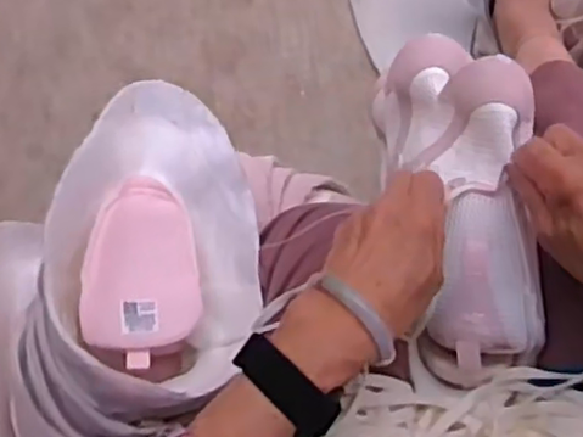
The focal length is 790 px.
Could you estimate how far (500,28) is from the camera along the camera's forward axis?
2.918ft

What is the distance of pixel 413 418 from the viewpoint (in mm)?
557

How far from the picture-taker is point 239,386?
1.495 feet

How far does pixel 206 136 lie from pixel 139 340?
159 millimetres

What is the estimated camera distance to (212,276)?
644 mm

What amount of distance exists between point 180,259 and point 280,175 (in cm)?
21.6

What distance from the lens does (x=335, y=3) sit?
1.011 m

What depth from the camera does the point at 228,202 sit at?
2.098 ft

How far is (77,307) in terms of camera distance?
1.937ft

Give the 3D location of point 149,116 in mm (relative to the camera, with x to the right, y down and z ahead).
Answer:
(-109, -82, 629)

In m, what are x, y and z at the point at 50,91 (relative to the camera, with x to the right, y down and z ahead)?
(-0.310, -0.169, 1.060)

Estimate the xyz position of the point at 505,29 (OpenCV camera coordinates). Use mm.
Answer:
(249, -219, 883)

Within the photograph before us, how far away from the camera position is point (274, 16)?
1.024 m

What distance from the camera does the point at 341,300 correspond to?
1.531 ft

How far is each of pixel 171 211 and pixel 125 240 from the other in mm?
40
